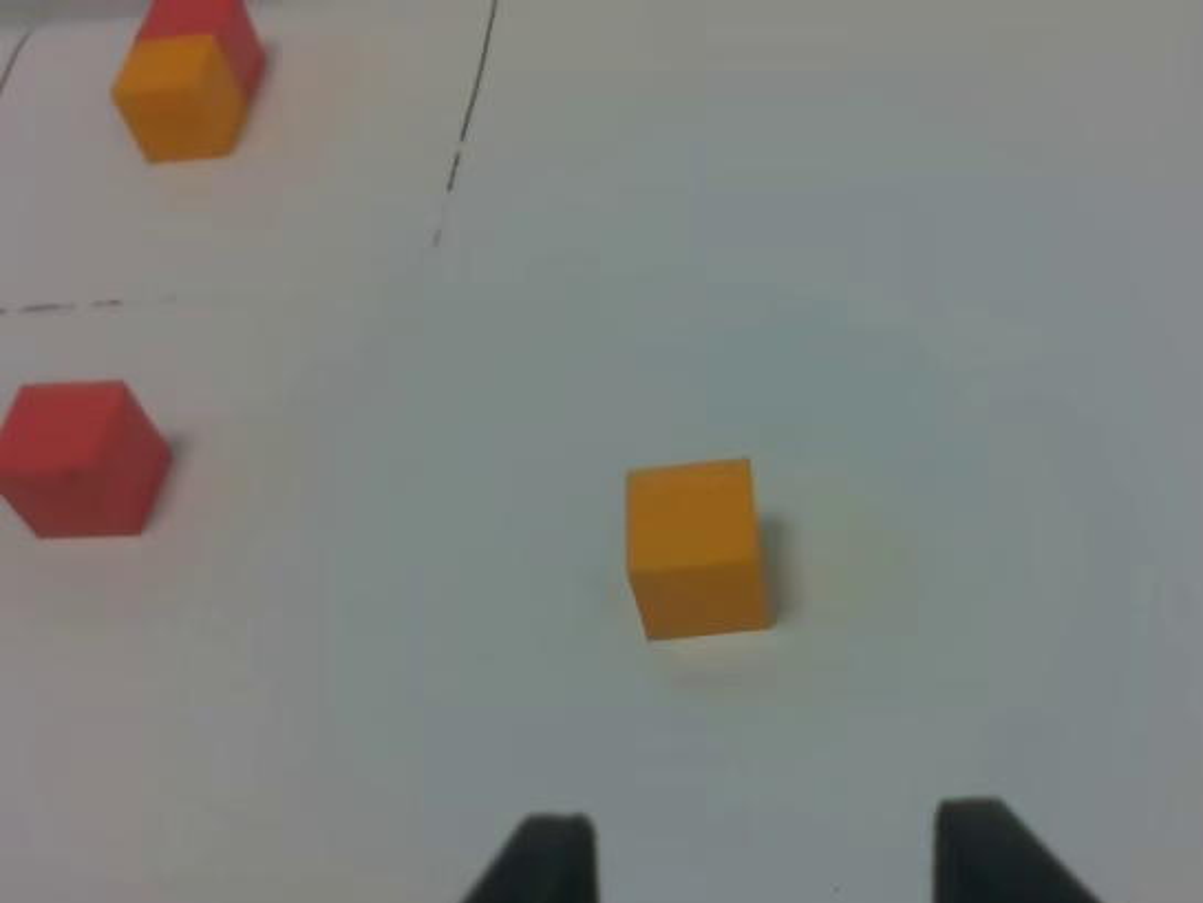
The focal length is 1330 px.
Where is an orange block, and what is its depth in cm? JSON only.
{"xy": [694, 535], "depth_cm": 39.4}
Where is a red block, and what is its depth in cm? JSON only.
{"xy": [84, 458], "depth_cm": 44.8}
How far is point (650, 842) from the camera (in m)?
0.377
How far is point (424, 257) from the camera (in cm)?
55.7
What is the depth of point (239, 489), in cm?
48.4
